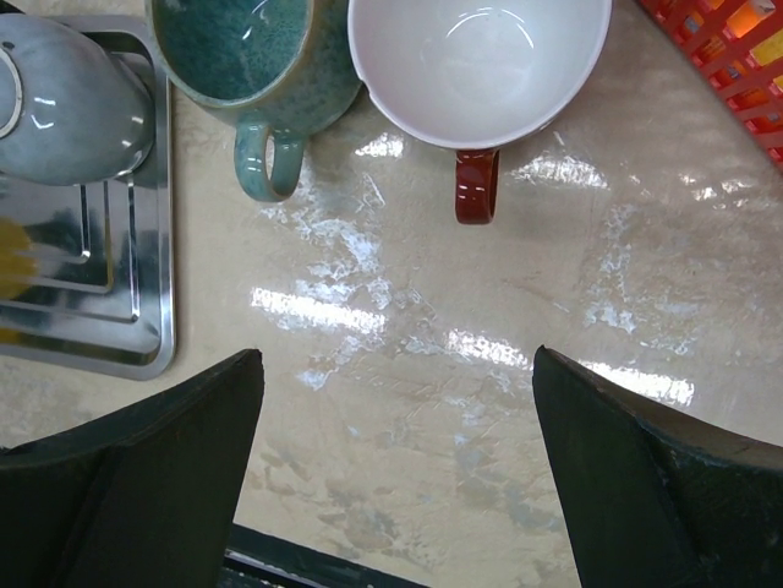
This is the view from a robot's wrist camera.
The teal glazed mug seen at x=264, y=64 is to the right of the end effector, true? Yes or no?
Answer: No
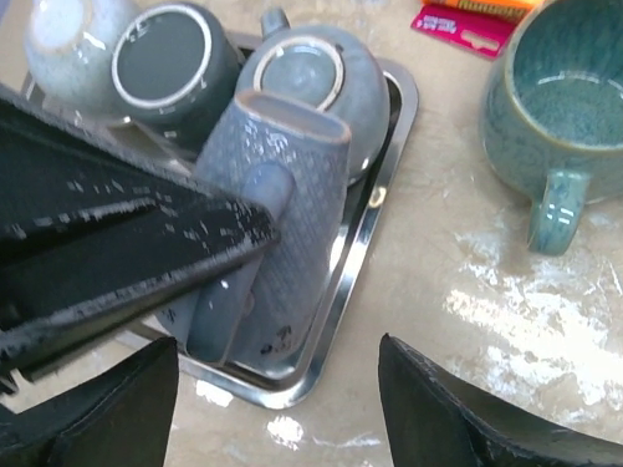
The handle seen at x=553, y=214 is to the right of the end effector, true? Yes or no?
Answer: Yes
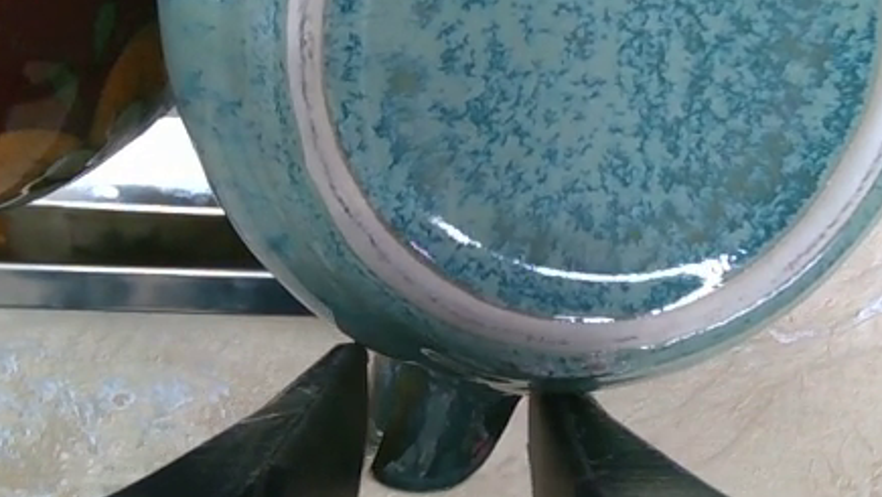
The teal speckled mug seen at x=560, y=39 is to the right of the end effector, true? Yes or no?
Answer: Yes
